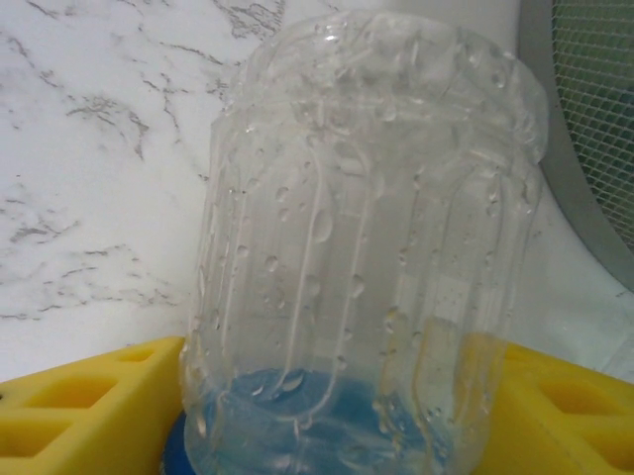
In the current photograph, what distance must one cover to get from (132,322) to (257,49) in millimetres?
93

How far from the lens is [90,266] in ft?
0.39

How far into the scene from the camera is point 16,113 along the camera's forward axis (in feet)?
0.38

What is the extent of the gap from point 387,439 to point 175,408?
50mm

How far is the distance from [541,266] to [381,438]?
0.10 m

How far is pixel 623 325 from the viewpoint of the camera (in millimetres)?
145

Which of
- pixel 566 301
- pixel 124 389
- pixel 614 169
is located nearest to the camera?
pixel 124 389

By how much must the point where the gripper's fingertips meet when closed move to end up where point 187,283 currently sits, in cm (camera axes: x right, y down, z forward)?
(-4.2, -1.5, 2.8)

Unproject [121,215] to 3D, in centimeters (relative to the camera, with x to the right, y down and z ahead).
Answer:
(-6.1, -0.6, 12.0)

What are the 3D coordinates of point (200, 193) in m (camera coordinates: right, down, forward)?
(-0.037, -0.014, 0.124)

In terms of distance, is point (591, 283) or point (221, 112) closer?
point (221, 112)

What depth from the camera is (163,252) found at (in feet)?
0.40

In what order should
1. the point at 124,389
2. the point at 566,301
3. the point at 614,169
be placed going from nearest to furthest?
the point at 124,389
the point at 614,169
the point at 566,301

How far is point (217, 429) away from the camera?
7.1cm

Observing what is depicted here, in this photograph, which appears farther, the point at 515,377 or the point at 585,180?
the point at 585,180

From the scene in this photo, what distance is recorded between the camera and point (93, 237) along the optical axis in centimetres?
11.9

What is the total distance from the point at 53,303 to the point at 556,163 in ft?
0.56

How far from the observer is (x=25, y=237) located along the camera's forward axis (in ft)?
0.38

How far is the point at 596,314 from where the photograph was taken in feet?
0.47

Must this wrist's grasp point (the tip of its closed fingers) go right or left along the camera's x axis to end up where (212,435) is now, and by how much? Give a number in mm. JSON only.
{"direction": "left", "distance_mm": 20}

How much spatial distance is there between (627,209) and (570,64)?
0.05 m

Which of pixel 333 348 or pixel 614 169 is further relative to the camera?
pixel 614 169

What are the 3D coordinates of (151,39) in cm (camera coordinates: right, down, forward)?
(-5.2, -6.2, 12.2)

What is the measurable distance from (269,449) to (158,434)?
0.03 meters

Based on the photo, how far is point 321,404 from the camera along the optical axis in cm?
6.7

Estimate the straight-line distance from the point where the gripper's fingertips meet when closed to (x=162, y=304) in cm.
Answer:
5.6

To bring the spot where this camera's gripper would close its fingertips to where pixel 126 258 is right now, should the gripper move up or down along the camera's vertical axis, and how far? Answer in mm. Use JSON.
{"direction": "up", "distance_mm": 23}
